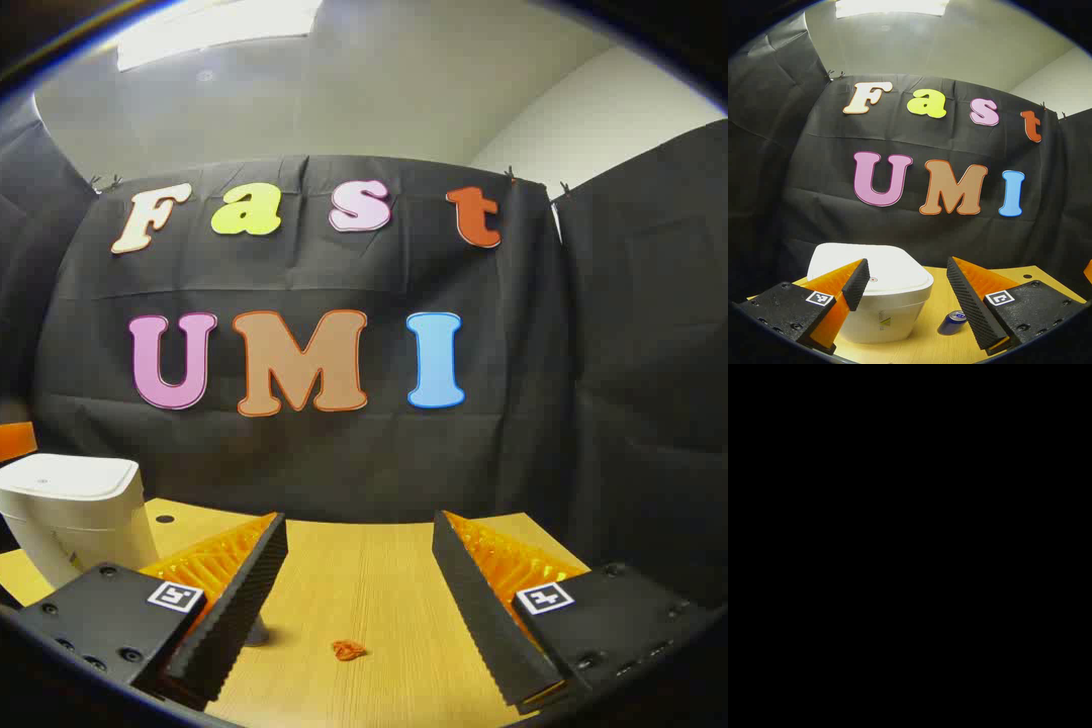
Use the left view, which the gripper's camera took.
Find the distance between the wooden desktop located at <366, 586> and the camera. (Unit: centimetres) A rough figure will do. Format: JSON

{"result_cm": 44}

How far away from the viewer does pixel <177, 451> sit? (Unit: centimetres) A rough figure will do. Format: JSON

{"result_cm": 81}

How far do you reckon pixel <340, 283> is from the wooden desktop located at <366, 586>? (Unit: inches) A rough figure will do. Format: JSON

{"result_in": 31}

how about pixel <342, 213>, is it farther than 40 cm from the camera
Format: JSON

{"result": true}

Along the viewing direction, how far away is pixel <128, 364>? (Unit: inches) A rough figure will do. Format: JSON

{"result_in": 32}

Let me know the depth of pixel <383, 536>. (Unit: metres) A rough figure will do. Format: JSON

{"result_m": 0.65}

